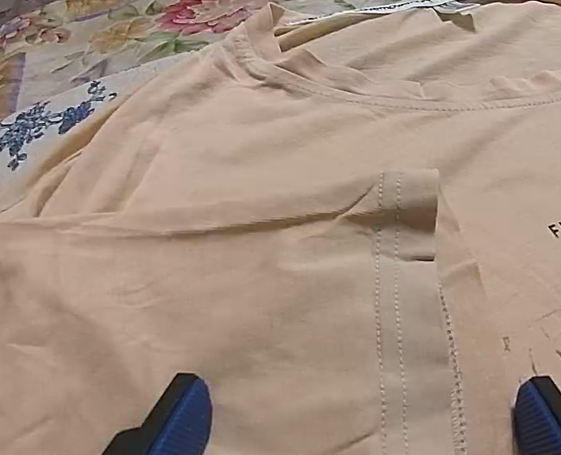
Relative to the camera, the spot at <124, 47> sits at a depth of 91.2 centimetres.
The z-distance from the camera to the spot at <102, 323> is 13.5 centimetres.
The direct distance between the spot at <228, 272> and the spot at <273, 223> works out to 2.1 centimetres.
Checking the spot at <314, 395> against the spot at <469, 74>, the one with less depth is the spot at <314, 395>.
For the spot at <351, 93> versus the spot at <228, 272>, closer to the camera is the spot at <228, 272>.
